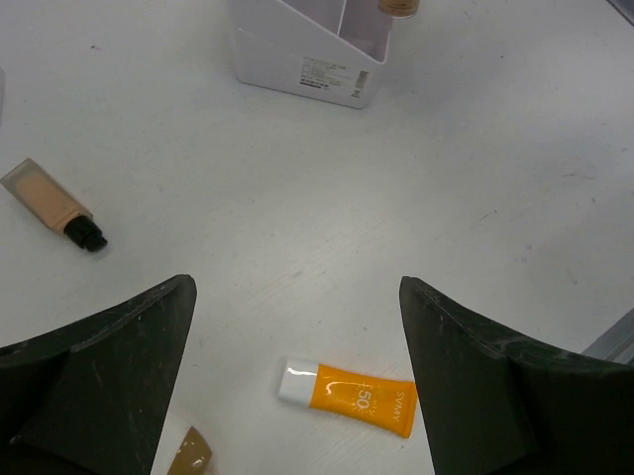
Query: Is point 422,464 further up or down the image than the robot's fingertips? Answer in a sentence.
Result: In the image, point 422,464 appears further down.
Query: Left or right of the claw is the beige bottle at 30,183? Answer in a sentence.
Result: Horizontally, the beige bottle at 30,183 is offset from the gripper to the left.
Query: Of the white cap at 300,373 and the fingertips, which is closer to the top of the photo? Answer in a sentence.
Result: The fingertips are nearer the top of the photo than the white cap at 300,373.
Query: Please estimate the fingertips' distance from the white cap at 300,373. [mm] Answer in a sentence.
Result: The white cap at 300,373 is located 192 mm from the end effector's fingertips.
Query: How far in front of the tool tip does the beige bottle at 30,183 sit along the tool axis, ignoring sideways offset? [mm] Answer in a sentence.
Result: Depth-wise, along the approach, the beige bottle at 30,183 lies in front of the fingers by 163 mm.
